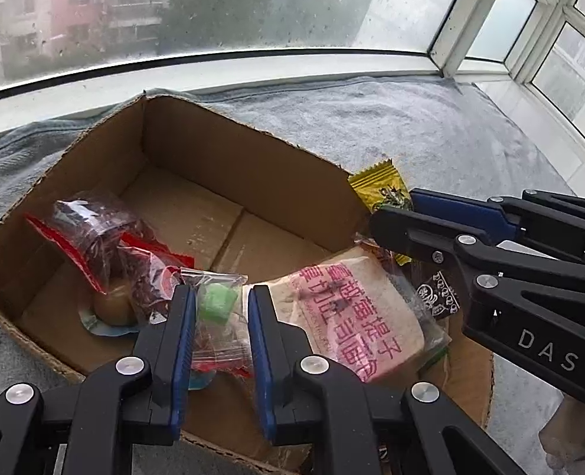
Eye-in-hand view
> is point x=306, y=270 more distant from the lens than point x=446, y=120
No.
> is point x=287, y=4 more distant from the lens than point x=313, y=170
Yes.
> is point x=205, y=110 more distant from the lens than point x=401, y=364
Yes.
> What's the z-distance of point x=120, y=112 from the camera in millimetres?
Close to 186 mm.
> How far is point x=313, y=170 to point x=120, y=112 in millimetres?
Just about 125 mm.
